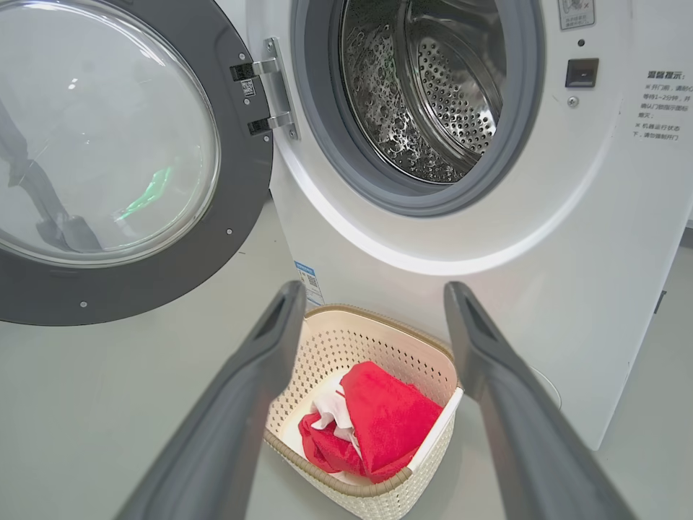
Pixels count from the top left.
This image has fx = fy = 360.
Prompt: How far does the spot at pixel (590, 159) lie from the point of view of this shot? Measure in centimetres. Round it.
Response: 27

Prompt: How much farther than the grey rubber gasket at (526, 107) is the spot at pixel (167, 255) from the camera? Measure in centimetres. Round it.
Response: 14

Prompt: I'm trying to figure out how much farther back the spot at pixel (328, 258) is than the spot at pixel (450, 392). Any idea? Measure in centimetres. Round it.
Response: 16

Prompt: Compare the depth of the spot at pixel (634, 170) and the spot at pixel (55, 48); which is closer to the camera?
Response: spot at pixel (634, 170)

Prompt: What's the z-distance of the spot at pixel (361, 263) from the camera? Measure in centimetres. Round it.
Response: 51

